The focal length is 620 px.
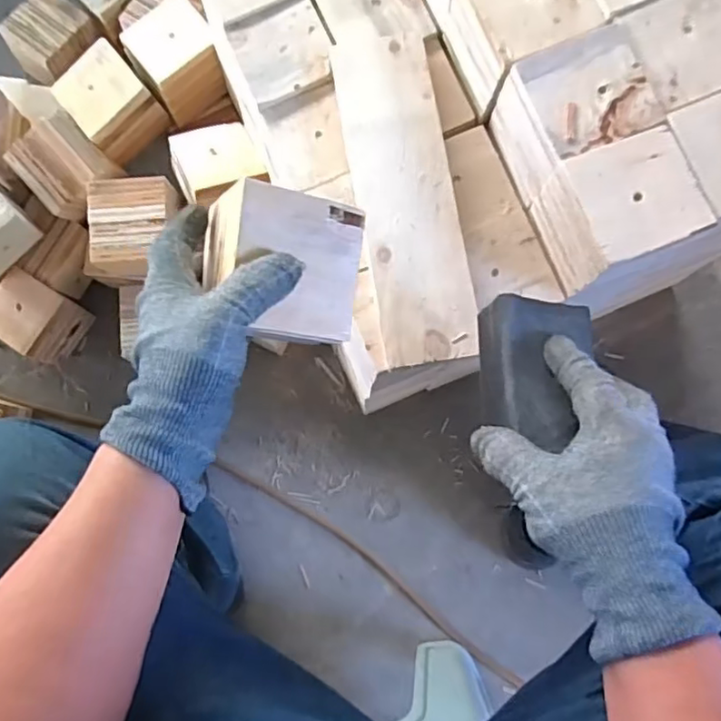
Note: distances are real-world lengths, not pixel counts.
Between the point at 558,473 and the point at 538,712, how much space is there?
0.189 metres

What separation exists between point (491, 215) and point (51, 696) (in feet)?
1.642

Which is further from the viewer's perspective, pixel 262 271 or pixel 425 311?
pixel 425 311

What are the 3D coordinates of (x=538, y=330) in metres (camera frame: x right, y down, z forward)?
(0.119, -0.019, 0.428)

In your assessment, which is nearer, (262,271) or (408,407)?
(262,271)

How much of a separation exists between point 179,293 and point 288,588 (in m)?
0.533

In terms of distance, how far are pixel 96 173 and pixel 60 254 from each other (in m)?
0.126

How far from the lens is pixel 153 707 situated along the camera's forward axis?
1.108 feet

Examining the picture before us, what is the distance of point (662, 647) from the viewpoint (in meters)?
0.311

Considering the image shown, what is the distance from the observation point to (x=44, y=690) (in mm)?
275

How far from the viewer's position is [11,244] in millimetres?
736

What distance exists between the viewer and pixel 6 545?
333 millimetres

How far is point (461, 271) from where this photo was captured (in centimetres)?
54.7

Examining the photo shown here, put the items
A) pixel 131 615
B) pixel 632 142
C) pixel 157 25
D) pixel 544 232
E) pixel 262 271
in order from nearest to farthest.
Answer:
pixel 131 615 → pixel 262 271 → pixel 632 142 → pixel 544 232 → pixel 157 25

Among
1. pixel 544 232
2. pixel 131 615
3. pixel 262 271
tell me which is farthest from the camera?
pixel 544 232

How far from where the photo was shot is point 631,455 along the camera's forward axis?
350 millimetres

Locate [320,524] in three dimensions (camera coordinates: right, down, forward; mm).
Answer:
(-53, 219, 805)

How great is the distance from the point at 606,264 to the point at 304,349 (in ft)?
1.471

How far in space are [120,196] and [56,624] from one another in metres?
0.540

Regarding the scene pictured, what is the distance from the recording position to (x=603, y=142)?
1.672 ft

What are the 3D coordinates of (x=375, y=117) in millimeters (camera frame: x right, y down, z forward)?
(12, -220, 585)

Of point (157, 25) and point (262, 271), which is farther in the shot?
point (157, 25)

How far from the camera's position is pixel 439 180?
1.851 ft
